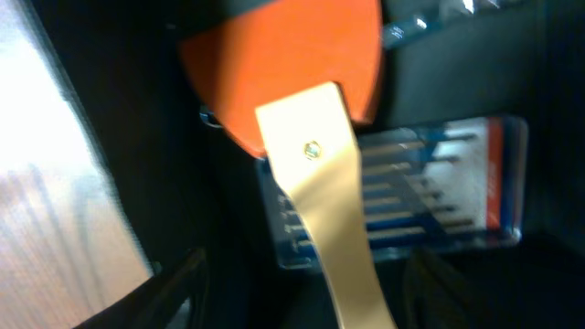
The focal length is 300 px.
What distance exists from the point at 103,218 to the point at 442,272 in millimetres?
196

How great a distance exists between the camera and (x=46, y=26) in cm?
8.0

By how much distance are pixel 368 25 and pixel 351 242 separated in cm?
8.8

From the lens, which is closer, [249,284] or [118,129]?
[118,129]

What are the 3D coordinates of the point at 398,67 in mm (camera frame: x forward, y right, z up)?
(148, 54, 48)

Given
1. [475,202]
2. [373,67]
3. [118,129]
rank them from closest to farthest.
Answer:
[118,129] < [373,67] < [475,202]

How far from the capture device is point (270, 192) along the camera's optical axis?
0.17 metres

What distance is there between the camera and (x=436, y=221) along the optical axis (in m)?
0.17

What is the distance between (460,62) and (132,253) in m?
0.23

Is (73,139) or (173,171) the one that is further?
(73,139)

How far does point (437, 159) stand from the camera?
0.16m

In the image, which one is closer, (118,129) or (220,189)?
(118,129)

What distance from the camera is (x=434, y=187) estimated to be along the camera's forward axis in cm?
16.1

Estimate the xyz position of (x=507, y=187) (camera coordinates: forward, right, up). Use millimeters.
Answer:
(159, 118, -13)

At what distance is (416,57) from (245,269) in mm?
147

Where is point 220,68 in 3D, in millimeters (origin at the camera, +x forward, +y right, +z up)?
(139, -32, 45)

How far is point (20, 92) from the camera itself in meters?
0.17

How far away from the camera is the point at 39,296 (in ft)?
0.70

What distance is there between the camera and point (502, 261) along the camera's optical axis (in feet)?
0.52

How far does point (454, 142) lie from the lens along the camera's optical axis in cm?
15.3

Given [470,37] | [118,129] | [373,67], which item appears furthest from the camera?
[470,37]

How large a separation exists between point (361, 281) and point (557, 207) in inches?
4.79

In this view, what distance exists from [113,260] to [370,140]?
0.18 metres
